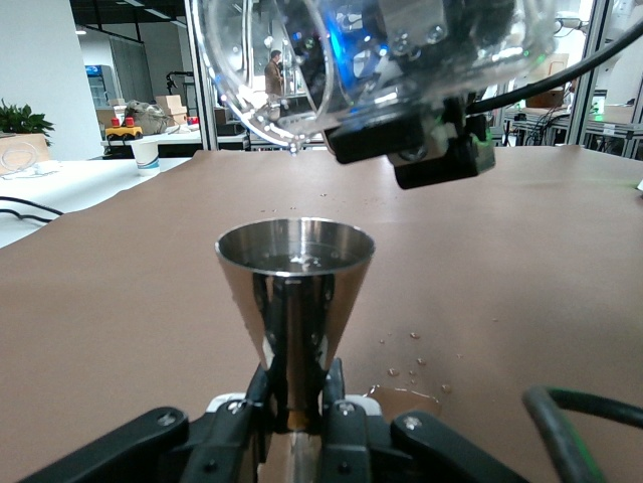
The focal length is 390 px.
Query: Which is further into the scene, the spot at pixel column 282, row 323 or the spot at pixel column 34, row 283?
Result: spot at pixel column 34, row 283
Query: Could you check if the metal cup seen at column 293, row 292 is closer to the camera than 0.07 metres?
Result: No.
Query: Which has more distance from the camera: the spot at pixel column 529, row 445 or the spot at pixel column 430, row 446?
Result: spot at pixel column 529, row 445
Query: Camera distance of the spot at pixel column 175, row 368 in m? Leave out the unit.
Result: 0.272
Query: I want to know how far the spot at pixel column 351, row 286 is from the camera. I need it in m. Leave out the unit.
Result: 0.100
Query: Depth of the spot at pixel column 396, row 192 from the viewer in m? Leave out the unit.
Result: 0.723
